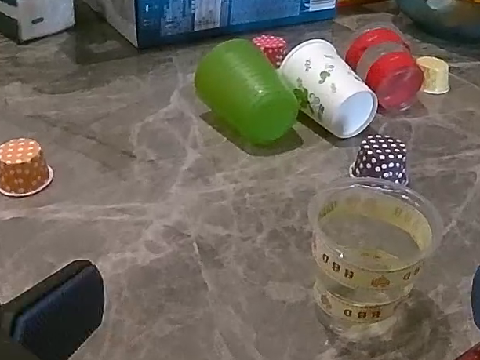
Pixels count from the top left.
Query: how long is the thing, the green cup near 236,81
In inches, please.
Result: 4.0 in or so.
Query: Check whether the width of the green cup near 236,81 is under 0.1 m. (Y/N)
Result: Y.
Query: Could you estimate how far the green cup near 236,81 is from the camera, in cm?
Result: About 49.9 cm from the camera.
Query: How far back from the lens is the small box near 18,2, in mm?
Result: The small box near 18,2 sits about 651 mm away.
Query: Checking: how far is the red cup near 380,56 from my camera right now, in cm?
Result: Maybe 57.8 cm.
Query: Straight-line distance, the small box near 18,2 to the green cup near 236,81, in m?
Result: About 0.343 m, straight-line.
